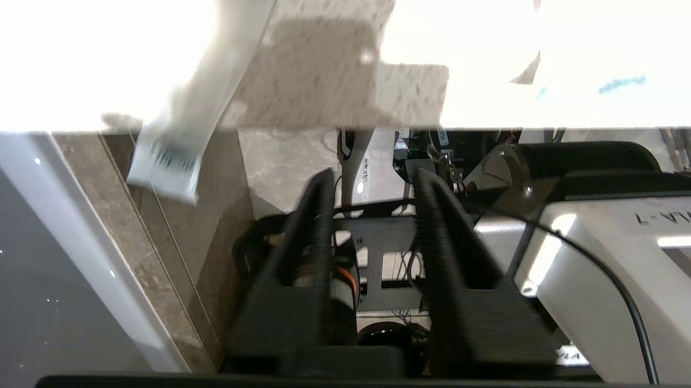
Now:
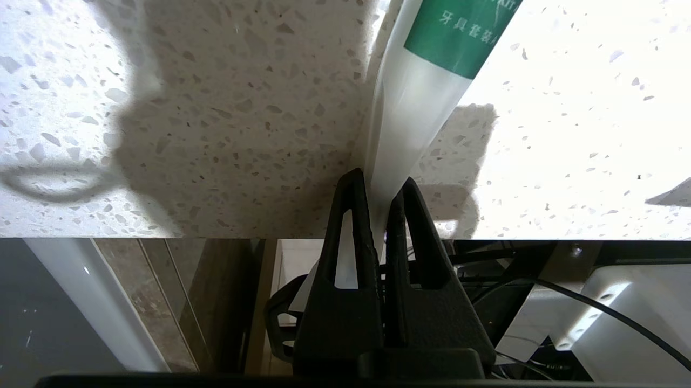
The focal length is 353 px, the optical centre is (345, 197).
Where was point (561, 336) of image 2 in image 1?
[524, 280]
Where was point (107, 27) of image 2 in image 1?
out of view
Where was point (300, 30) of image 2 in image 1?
out of view
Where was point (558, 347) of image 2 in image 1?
[523, 292]
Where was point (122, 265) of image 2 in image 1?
[124, 238]
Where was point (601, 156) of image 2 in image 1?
[455, 39]
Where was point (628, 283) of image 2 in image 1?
[574, 216]
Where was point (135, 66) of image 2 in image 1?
out of view
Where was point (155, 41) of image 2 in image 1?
out of view
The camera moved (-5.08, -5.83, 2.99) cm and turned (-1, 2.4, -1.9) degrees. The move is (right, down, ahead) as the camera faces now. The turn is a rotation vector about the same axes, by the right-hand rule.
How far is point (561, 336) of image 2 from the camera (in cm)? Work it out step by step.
Match in image 1: (524, 280)
Lens distortion: small
Without the rotation = (524, 280) rotated by (1, -2.4, 1.9) degrees = (502, 277)
Disparity in x = 502 - 561 = -59 px
Pixels from centre = 502 - 345 = 157 px
Depth = (focal length · move right - pixels from centre · move ahead) / disparity = (353 · (-5.08) - 157 · 2.99) / (-59) = (-1793.24 - 469.43) / (-59) = -2262.67 / (-59) = 38.4 cm
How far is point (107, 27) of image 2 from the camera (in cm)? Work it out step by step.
Match in image 1: out of view, so can't triangulate
Estimated depth ≈ 9.5 cm
